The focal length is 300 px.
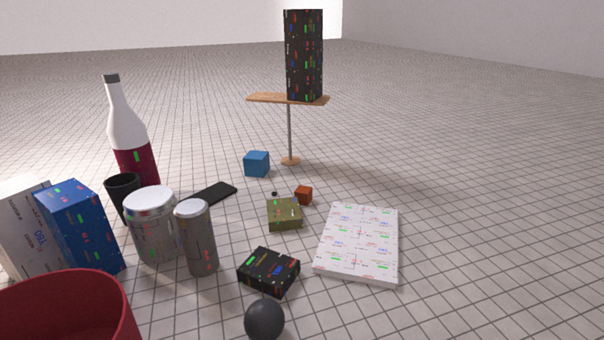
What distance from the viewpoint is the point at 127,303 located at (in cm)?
34.6

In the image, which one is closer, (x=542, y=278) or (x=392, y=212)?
(x=542, y=278)

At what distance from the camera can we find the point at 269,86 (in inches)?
73.56

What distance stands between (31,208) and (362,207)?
60.3 cm

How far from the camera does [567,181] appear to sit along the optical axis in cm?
78.3

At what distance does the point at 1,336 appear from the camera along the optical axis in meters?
0.371

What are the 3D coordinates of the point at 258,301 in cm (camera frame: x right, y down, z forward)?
(-5.9, 18.0, 41.2)

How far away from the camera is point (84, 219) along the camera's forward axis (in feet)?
1.529

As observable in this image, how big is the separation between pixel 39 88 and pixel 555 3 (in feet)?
11.359

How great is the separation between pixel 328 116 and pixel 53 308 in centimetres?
109.0

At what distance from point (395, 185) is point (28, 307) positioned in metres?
0.723

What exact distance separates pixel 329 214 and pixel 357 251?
0.120m

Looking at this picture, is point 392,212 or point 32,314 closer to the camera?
point 32,314

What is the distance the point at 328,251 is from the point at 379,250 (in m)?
0.093

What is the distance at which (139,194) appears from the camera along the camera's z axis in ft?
1.763

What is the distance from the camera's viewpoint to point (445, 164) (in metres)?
0.882

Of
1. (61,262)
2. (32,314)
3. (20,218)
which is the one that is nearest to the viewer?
(32,314)

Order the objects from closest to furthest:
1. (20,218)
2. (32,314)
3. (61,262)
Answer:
(32,314)
(20,218)
(61,262)

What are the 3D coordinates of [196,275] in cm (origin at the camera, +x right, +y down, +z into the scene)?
(-18.0, 18.0, 51.4)

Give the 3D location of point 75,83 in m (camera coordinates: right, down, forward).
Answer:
(-1.544, -0.585, 2.053)

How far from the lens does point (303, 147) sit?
1.013m

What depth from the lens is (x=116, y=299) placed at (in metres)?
0.399

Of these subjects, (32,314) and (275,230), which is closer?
(32,314)
